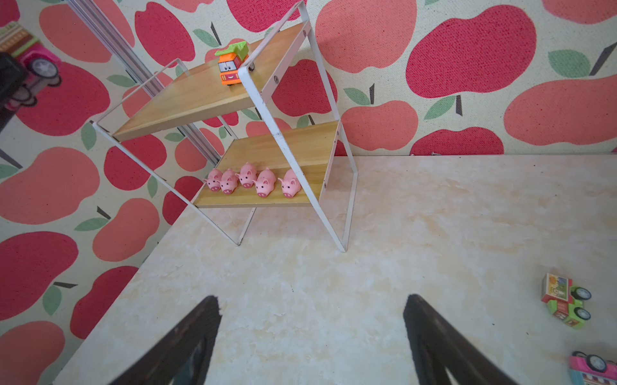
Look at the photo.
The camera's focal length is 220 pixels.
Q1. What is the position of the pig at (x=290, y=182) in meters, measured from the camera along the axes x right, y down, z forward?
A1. (-0.034, -0.001, 0.343)

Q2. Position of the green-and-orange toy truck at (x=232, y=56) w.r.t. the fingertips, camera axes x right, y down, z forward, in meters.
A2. (-0.088, -0.183, 0.147)

